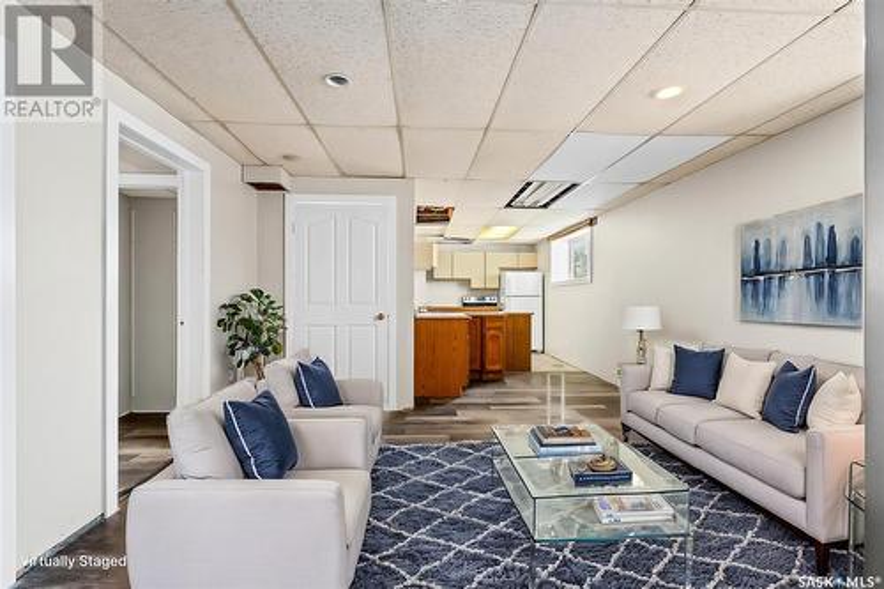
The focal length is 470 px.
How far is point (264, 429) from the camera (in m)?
1.87
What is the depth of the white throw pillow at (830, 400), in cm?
243.8
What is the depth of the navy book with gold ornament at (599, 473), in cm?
217.2
